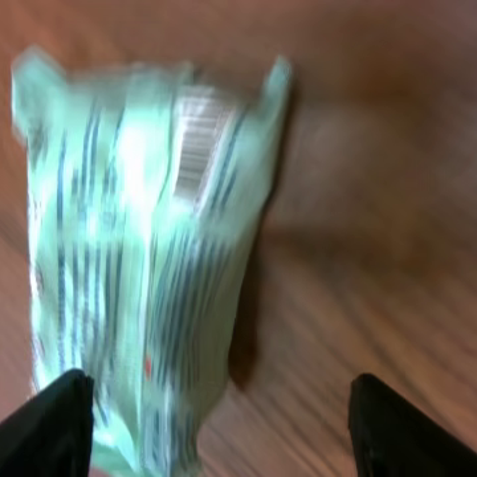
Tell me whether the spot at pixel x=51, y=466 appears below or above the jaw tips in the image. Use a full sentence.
The spot at pixel x=51, y=466 appears below the jaw tips in the image.
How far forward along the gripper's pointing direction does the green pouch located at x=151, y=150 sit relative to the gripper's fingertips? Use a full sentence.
The approach depth from the fingertips to the green pouch located at x=151, y=150 is about 3.8 centimetres.
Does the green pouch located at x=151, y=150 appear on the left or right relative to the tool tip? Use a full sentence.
The side of the gripper that the green pouch located at x=151, y=150 is on is the left.
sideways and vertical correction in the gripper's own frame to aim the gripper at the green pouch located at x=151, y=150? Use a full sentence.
To line the gripper up with the green pouch located at x=151, y=150 in its own frame, it should move 2.1 centimetres left and 4.5 centimetres up.
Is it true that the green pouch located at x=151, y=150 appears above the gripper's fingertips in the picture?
Yes.
